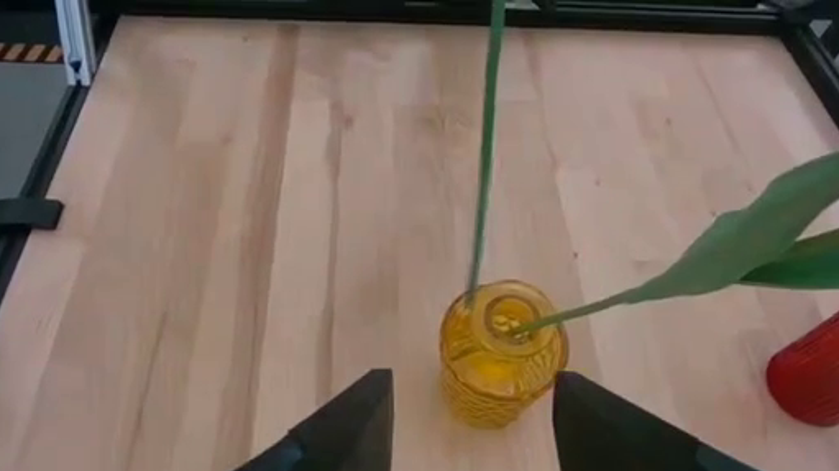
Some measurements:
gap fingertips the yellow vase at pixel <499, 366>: 17.0 cm
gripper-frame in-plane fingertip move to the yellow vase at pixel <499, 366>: 2.6 cm to the right; 7.5 cm down
